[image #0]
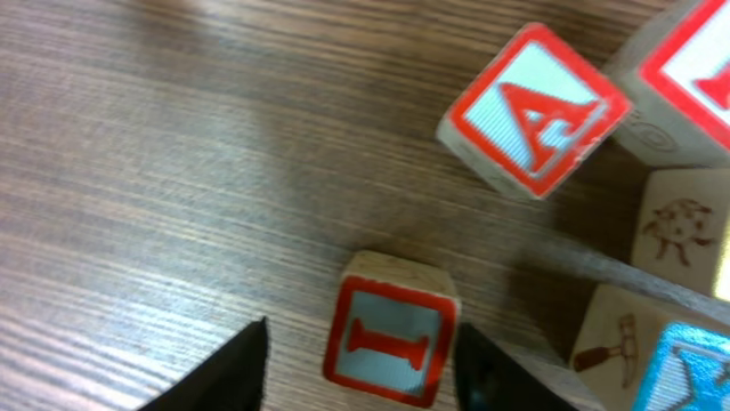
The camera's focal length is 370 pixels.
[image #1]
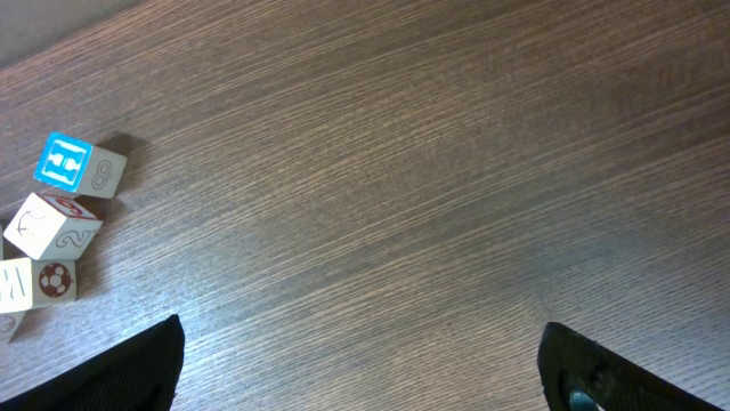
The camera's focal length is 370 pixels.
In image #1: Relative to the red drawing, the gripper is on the right.
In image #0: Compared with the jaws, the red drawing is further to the right in the image.
